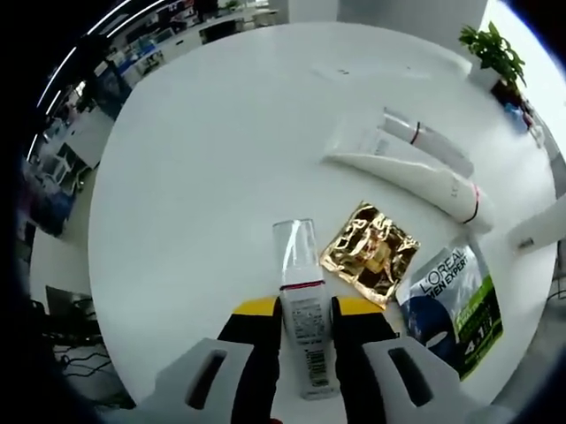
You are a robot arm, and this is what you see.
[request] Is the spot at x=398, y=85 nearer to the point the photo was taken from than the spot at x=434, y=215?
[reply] nope
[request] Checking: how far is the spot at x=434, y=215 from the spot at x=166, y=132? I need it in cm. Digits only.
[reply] 34.1
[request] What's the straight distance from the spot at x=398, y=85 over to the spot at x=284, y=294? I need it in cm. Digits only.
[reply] 34.7
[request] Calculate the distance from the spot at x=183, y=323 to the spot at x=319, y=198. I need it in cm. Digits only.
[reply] 15.7
